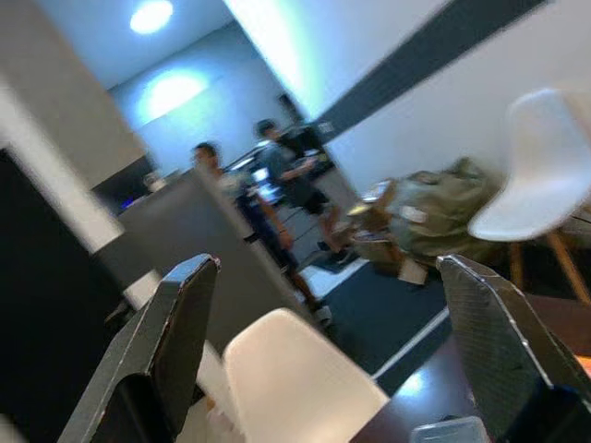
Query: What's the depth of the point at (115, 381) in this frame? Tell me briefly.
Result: Roughly 6.5 cm from the viewpoint.
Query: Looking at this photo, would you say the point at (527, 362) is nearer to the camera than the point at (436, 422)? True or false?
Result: True
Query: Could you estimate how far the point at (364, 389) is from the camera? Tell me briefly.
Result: 101.1 cm or so.
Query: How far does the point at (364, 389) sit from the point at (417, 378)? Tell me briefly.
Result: Looks like 38.2 cm.
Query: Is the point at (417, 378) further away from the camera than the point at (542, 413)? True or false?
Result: True
